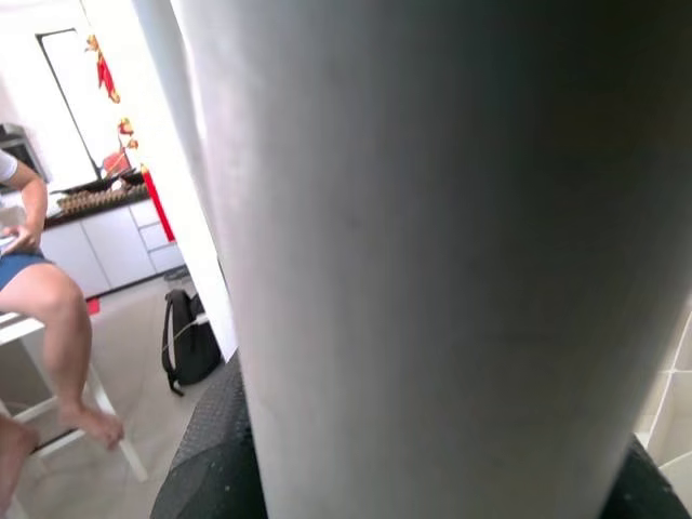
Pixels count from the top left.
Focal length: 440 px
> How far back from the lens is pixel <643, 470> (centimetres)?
6.2 centimetres.
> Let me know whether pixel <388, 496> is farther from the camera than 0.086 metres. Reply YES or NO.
NO.
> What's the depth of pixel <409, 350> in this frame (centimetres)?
5.3 centimetres.
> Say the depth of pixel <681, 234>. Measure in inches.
1.9 inches.
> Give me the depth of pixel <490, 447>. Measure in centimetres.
5.7 centimetres.
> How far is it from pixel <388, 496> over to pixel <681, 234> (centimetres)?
5.1 centimetres.
